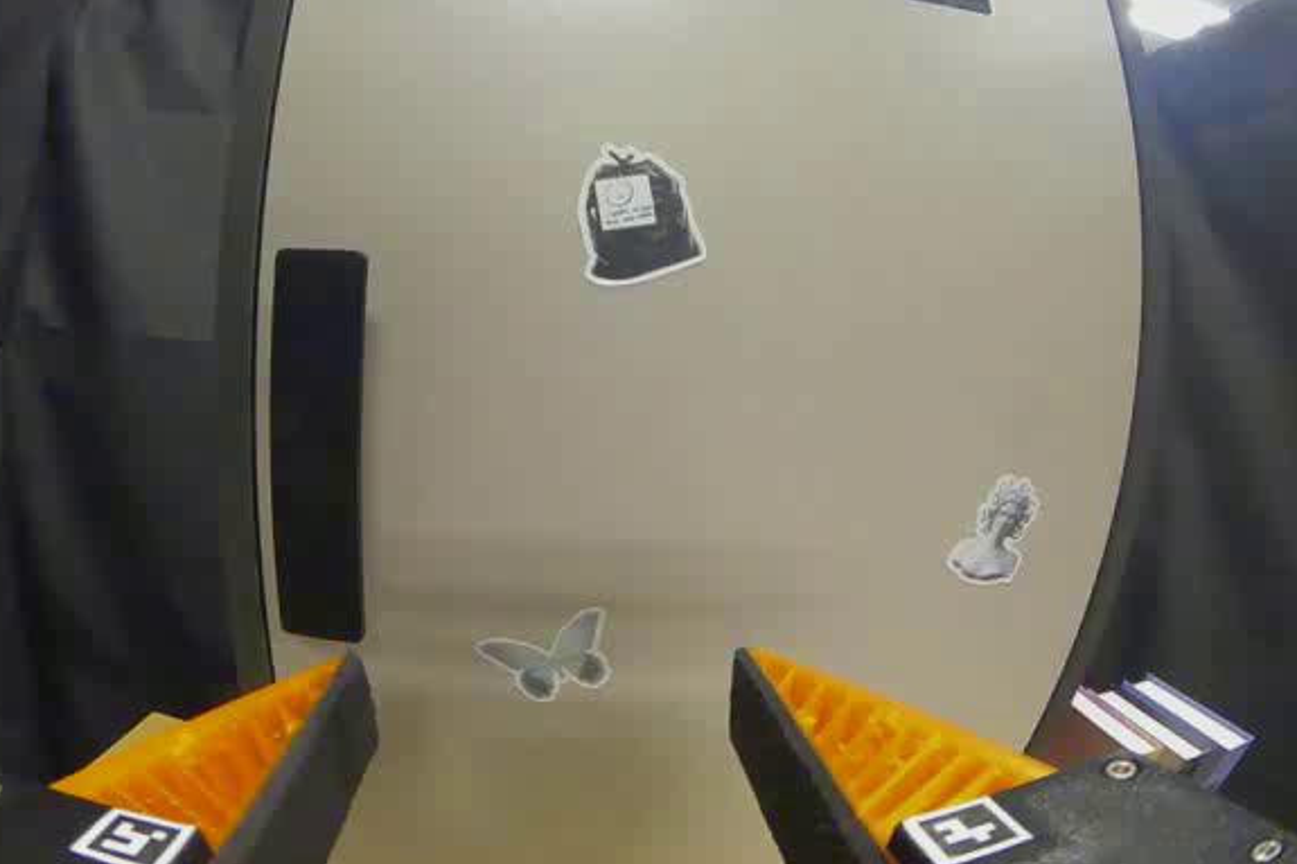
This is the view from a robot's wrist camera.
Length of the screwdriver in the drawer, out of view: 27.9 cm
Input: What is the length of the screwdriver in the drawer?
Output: 27.9 cm
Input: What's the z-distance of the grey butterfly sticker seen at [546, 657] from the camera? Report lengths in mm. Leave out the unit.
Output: 260
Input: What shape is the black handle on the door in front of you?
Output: A tall, narrow rectangle
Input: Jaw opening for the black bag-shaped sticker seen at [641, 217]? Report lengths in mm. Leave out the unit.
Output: 38
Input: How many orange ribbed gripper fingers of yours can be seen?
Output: Two orange ribbed fingers are visible.
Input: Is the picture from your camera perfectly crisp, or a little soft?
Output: The picture is a little soft, with fine details such as small print blurred.
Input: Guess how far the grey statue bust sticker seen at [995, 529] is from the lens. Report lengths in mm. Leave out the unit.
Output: 252
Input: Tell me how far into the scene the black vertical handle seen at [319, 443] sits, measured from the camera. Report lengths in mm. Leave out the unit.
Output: 226
